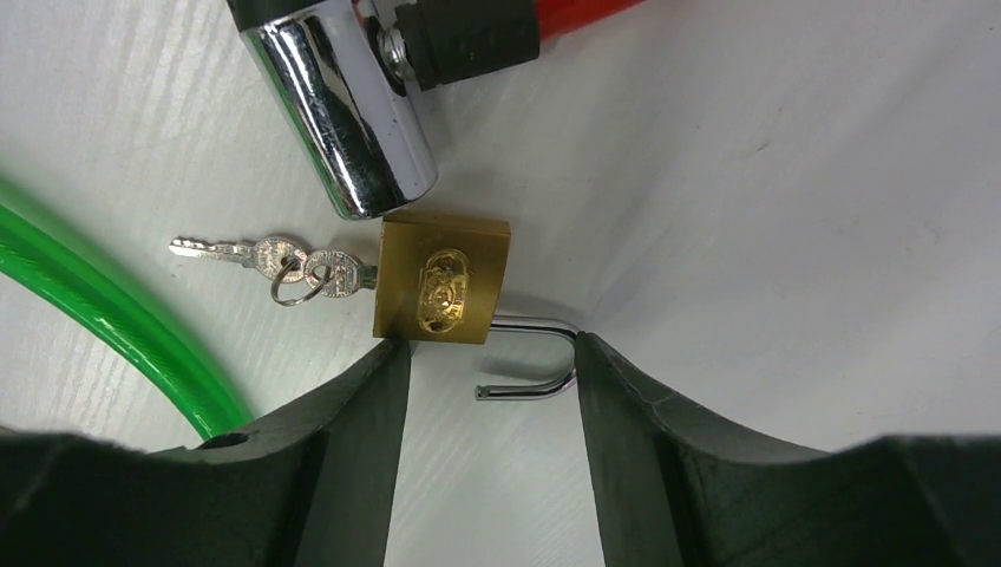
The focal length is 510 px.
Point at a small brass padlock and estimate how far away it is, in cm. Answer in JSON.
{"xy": [443, 256], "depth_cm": 12.5}
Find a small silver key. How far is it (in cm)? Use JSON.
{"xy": [352, 277], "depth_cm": 13.8}
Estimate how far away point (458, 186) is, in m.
0.13
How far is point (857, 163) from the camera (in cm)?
13.1
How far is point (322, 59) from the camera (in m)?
0.09
